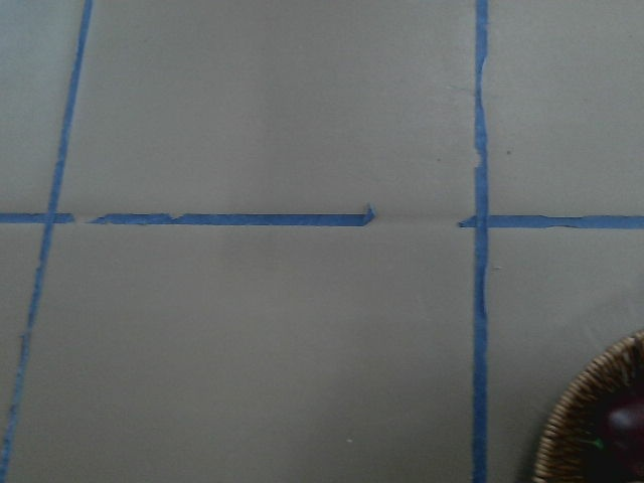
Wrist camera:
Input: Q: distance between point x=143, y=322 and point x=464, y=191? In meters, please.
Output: Looks like 0.296 m.
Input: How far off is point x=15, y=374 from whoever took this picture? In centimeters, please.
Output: 42.1 cm from the camera.
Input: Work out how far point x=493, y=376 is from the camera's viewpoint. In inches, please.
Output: That's 13.6 in.
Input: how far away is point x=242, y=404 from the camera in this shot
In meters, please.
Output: It's roughly 0.377 m from the lens.
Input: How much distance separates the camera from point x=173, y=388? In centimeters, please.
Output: Roughly 39.0 cm.
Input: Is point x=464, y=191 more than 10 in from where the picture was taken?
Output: Yes
